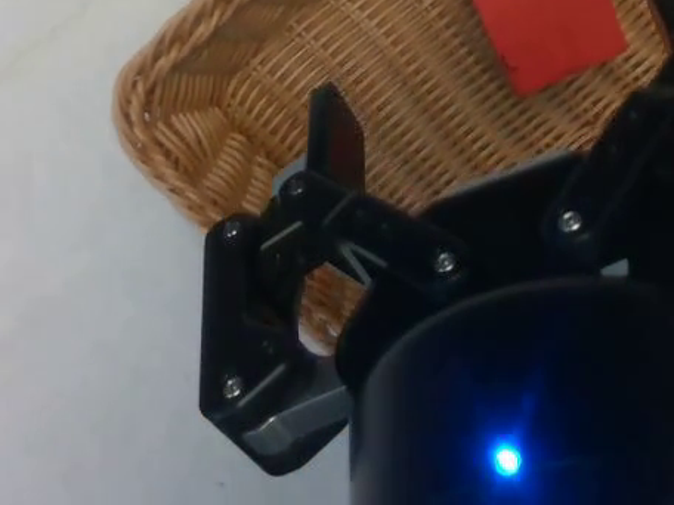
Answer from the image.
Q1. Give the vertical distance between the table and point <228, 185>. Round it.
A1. 4 cm

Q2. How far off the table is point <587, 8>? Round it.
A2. 6 cm

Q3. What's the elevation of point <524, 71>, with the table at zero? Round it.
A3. 6 cm

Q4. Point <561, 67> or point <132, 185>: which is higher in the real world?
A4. Point <561, 67>

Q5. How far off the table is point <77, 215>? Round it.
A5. 0 cm

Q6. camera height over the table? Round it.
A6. 42 cm

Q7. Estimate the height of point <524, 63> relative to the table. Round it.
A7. 6 cm

